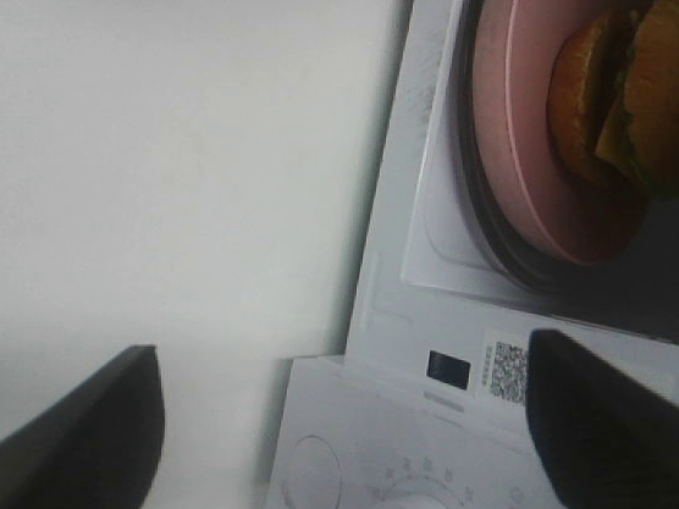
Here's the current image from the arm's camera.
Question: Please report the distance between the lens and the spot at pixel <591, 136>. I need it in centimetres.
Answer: Its depth is about 33.3 centimetres.

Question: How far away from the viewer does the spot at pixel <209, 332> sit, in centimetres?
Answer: The depth is 28.4 centimetres.

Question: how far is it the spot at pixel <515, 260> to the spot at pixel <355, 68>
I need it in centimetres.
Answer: They're about 14.1 centimetres apart.

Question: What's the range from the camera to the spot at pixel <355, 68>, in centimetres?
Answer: Looks like 31.5 centimetres.

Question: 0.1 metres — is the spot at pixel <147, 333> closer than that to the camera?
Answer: no

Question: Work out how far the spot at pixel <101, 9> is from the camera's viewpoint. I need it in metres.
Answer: Somewhere near 0.231 metres.

